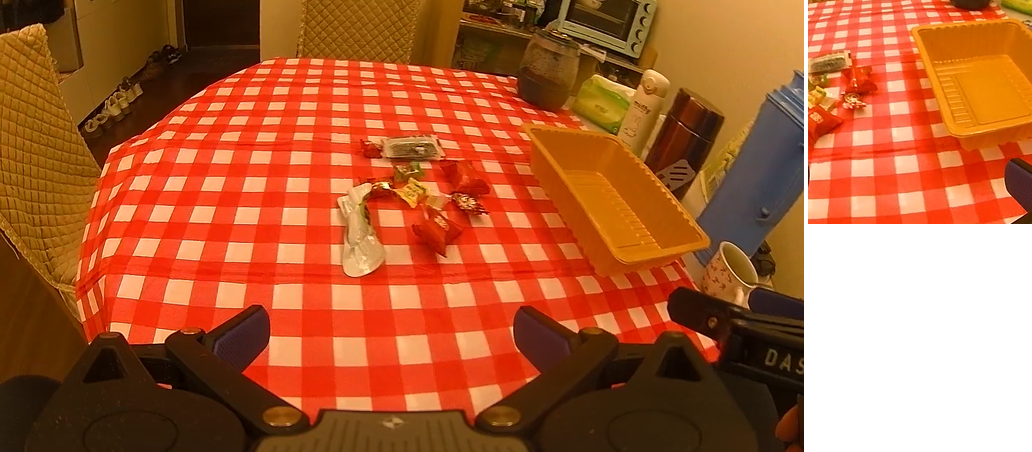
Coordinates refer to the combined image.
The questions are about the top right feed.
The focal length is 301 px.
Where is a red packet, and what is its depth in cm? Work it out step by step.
Pixel: (818, 120)
Edges: (810, 110), (826, 133)
Size in the image = sqrt((826 - 810)**2 + (133 - 110)**2) = 28 px
Real size ~ 3.9 cm
Depth = focal length * real size / size in the image = 301 * 3.9 / 28 = 41.9 cm
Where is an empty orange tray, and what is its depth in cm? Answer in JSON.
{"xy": [1012, 127], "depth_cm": 31.8}
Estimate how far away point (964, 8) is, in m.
0.732
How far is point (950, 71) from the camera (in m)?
0.516
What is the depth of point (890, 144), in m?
0.388
